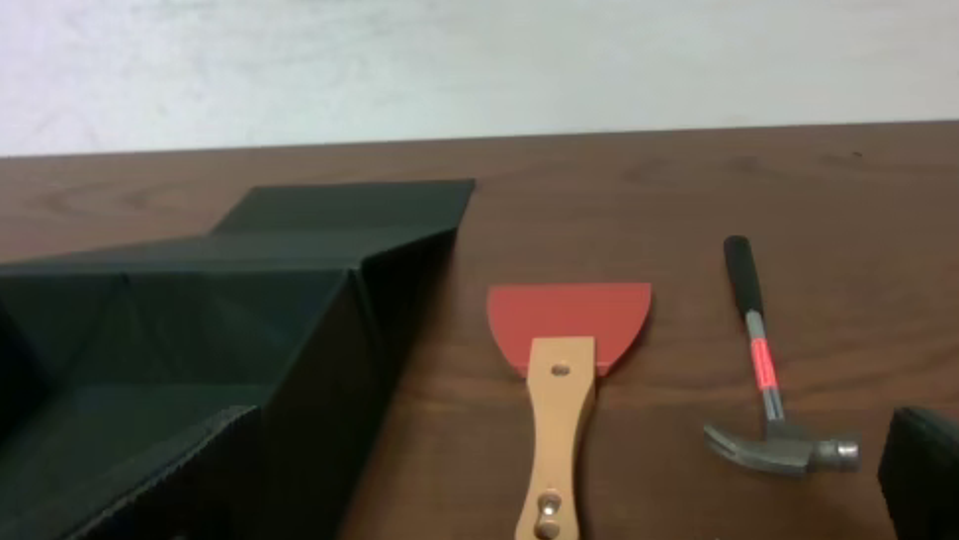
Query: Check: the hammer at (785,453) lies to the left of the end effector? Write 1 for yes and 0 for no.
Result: 0
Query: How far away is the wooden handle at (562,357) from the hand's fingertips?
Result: Estimated at 0.239 meters.
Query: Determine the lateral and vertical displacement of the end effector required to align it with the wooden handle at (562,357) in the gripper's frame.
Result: Move 0.006 meters to the left and 0.128 meters down.
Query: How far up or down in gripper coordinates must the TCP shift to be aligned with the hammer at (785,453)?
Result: For the arm to point straight at the hammer at (785,453), its up/down shift in gripper coordinates is 0.140 meters down.
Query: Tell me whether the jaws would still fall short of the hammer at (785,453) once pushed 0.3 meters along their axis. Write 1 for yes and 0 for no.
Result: 0
